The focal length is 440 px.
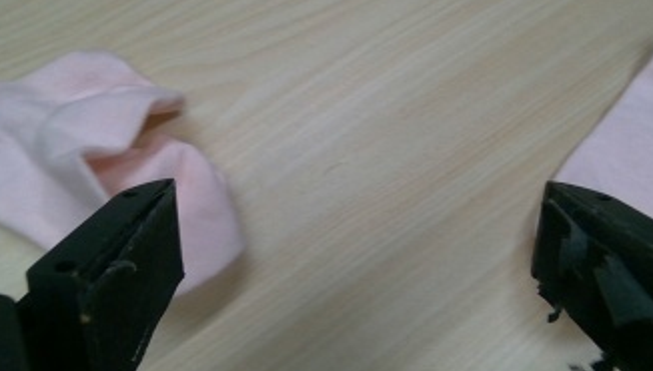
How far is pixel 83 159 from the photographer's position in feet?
0.47

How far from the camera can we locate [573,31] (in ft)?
0.78

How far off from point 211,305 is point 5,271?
0.08 m

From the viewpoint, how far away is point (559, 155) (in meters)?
0.20

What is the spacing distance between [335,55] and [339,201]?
0.257 ft

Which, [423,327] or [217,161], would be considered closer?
[423,327]

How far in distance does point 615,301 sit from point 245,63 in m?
0.18

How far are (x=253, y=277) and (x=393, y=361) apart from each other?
0.200 feet

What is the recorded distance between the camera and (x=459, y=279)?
0.573 feet

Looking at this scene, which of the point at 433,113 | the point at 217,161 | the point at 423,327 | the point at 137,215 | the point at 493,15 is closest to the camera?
the point at 137,215

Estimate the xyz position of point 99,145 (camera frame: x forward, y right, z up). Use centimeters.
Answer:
(15.1, -8.0, 1.4)

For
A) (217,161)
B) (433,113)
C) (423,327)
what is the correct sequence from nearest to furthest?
(423,327) → (217,161) → (433,113)

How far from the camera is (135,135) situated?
0.16 m

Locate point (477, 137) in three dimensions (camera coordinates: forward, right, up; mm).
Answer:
(203, 70, 22)

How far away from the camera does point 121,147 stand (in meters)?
0.15

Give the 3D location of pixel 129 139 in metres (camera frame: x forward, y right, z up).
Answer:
(0.156, -0.072, 0.017)

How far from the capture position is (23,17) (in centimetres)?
21.0

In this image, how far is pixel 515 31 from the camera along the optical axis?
0.764ft

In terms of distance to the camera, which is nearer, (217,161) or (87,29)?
(217,161)

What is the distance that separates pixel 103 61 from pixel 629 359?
209mm

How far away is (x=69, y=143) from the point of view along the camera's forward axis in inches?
5.92

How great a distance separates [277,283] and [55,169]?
91mm

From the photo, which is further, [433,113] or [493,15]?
[493,15]
